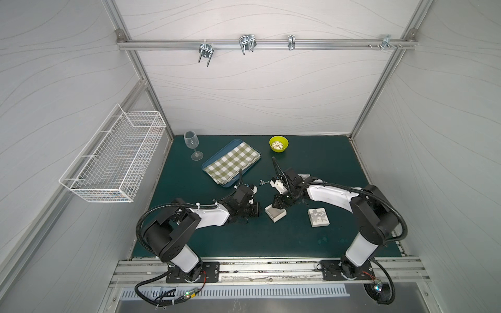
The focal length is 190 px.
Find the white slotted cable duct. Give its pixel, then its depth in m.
(160, 293), 0.731 m
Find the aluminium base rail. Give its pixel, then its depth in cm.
(127, 273), 76.4 cm
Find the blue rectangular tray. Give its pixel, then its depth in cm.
(222, 153), 114.1 cm
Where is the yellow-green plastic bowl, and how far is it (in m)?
(284, 140), 1.162 m
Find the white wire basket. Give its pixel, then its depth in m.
(113, 165), 0.700 m
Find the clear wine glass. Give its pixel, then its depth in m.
(191, 139), 0.997 m
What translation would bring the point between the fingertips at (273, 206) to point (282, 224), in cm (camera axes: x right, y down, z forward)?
3.6, 7.9, -2.5
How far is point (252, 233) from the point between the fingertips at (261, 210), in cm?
10.8
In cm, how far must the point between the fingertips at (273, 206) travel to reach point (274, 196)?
11.4
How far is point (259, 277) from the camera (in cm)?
74.5
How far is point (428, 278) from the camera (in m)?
0.76
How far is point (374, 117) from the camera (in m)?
1.08
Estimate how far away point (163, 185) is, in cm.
101.6
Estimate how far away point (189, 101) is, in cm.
105.2
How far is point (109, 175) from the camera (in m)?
0.67
